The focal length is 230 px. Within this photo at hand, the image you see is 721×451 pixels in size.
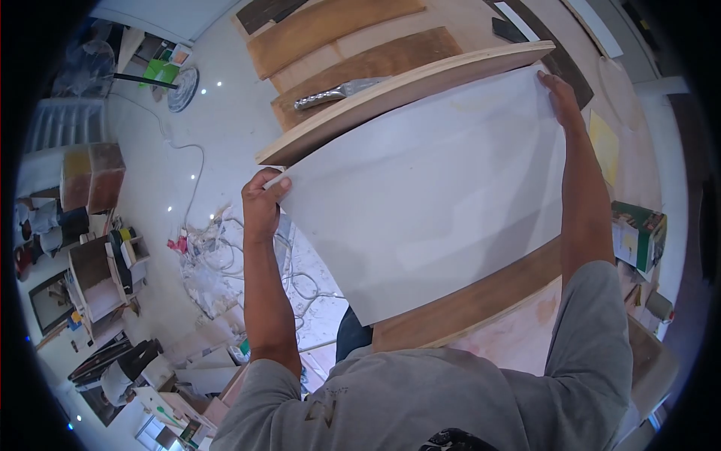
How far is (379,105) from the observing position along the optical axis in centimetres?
33.3

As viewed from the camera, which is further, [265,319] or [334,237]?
[334,237]

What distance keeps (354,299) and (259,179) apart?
32.7cm

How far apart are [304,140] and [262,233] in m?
0.167

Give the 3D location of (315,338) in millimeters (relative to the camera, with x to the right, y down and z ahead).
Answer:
(-367, 764, 1508)

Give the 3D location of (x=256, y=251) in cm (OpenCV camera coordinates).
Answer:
(-18.6, 3.3, 36.0)

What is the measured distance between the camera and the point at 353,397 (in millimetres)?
230

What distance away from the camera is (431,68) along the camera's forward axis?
262mm

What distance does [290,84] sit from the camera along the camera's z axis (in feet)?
1.397

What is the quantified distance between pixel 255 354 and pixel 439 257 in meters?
0.412

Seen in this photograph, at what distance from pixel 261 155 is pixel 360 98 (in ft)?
0.559

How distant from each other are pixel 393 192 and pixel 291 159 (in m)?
0.202

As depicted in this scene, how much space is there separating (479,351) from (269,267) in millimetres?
603

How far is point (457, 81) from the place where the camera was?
333mm

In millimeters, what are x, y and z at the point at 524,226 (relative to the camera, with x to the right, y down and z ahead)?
(358, -13, 434)

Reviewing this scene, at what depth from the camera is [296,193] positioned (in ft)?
1.330

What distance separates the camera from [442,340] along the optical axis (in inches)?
14.27

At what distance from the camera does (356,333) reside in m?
0.634

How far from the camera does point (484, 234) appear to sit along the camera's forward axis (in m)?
0.450
